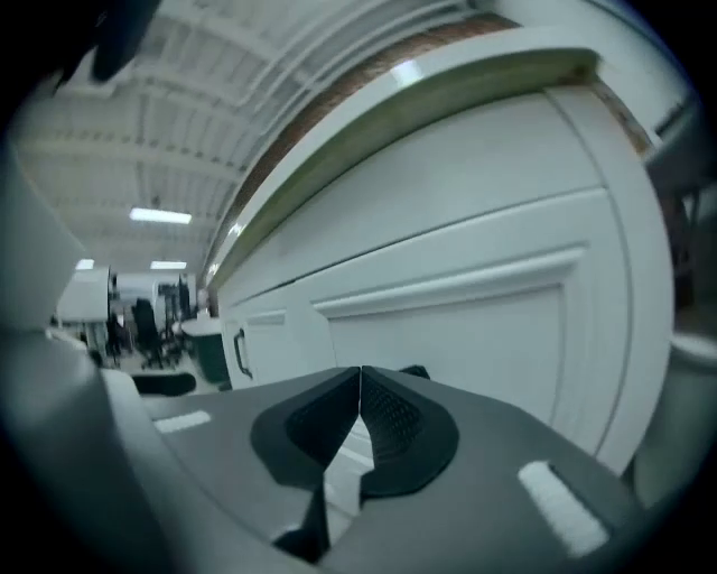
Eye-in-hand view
> am i right that the spot at (219, 271) is further from camera than the spot at (384, 286)
yes
> If I'm looking through this camera, how far away is the spot at (303, 311)? Use inches.
approx. 7.7 inches
> How much distance separates the camera from the spot at (472, 306)? Use inches.
approx. 3.6 inches
> Estimate how far from the lens the spot at (421, 338) is. Use inches.
approx. 4.5 inches
> Judge whether the spot at (294, 244) lies more than 5 inches away from the camera.
yes
